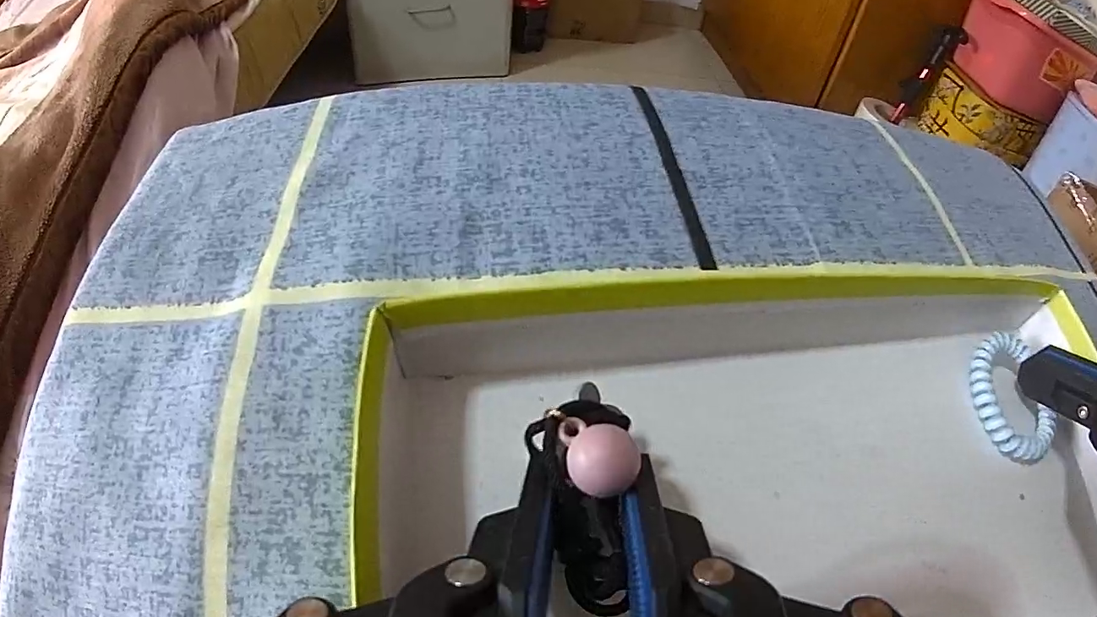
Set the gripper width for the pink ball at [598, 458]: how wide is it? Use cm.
Something like 1.6 centimetres.
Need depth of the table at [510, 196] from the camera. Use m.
The table at [510, 196] sits about 0.187 metres away.
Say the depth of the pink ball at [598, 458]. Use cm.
I'd say 10.4 centimetres.
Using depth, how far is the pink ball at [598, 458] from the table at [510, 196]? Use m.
Best guess: 0.118 metres.
